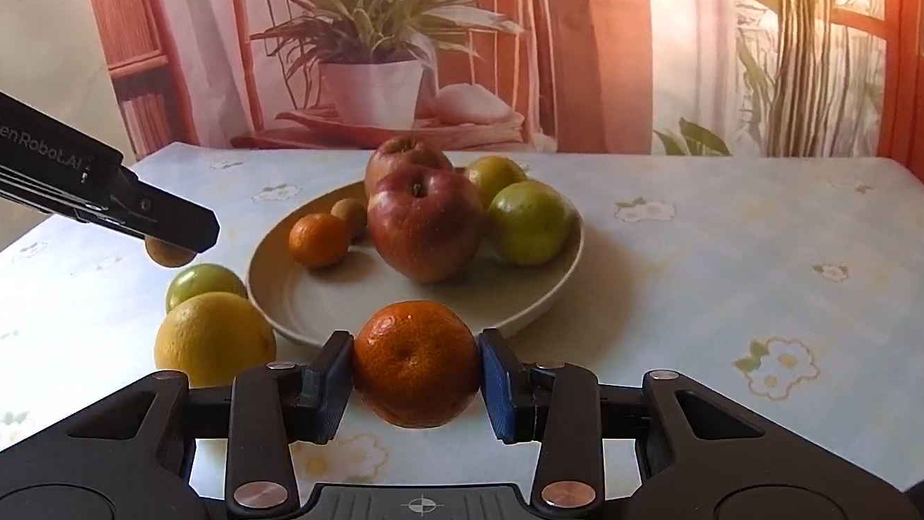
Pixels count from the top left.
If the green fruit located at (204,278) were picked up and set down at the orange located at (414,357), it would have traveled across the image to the right.
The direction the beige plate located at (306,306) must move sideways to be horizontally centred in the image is right.
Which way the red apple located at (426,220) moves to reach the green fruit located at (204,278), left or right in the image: left.
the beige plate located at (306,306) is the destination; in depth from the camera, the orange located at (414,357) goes farther
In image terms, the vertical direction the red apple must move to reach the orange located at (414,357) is down.
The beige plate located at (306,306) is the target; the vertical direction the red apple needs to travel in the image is down.
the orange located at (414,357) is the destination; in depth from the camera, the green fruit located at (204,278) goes closer
